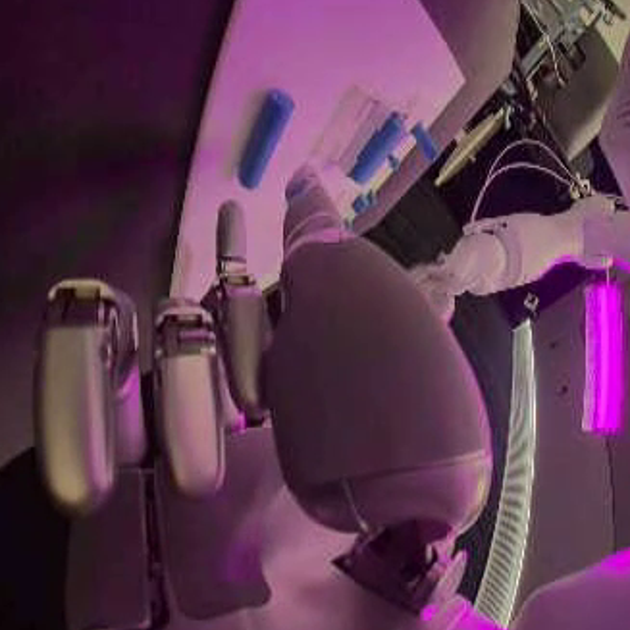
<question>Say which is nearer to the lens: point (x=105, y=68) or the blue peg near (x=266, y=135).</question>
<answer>point (x=105, y=68)</answer>
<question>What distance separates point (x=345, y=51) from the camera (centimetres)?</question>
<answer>11.7</answer>
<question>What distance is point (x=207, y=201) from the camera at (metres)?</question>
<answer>0.143</answer>
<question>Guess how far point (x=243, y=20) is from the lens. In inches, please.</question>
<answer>2.7</answer>
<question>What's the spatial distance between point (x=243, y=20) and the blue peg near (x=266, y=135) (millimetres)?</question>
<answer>49</answer>
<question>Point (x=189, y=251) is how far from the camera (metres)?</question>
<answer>0.174</answer>
